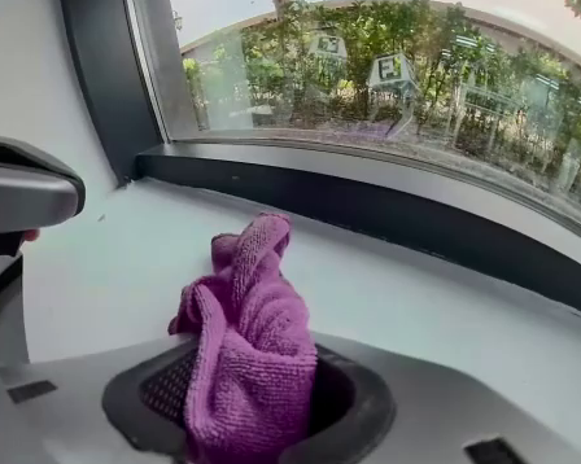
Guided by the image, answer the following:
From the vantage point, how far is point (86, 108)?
202 millimetres

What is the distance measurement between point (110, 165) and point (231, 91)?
0.949 ft

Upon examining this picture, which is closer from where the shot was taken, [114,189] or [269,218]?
[269,218]

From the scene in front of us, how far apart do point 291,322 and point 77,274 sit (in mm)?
260

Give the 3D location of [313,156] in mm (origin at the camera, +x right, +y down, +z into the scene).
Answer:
(27, -84, 211)

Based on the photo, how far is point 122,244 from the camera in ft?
0.616

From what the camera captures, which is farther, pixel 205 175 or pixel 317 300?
pixel 205 175

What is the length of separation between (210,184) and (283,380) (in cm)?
25.3

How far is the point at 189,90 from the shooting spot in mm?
280

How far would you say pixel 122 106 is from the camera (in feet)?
0.794

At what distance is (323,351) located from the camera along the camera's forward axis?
7.6 cm

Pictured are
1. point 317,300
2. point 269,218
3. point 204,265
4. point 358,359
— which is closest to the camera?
point 358,359

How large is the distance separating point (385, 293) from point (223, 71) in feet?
1.165

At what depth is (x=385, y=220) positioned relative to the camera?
17.2cm

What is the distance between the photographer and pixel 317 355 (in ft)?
0.242

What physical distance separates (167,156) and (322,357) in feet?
1.095

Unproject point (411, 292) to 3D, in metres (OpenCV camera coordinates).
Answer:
(0.097, 0.047, 0.144)

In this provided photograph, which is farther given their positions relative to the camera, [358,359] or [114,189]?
[114,189]

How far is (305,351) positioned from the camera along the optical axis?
7.4cm

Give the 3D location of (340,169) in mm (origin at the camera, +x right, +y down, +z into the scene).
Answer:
(49, -60, 185)

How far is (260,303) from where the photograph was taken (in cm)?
9.3

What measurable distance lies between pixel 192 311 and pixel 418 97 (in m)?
0.275

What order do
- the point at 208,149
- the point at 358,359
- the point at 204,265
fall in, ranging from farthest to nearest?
the point at 208,149, the point at 204,265, the point at 358,359
